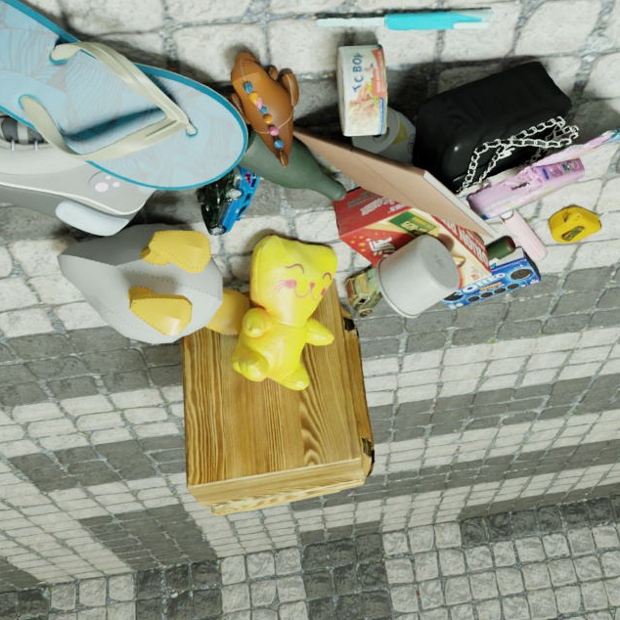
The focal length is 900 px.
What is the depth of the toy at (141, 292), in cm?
109.4
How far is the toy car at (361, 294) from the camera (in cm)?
127.6
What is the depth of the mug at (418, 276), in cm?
110.7
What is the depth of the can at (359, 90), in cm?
86.4
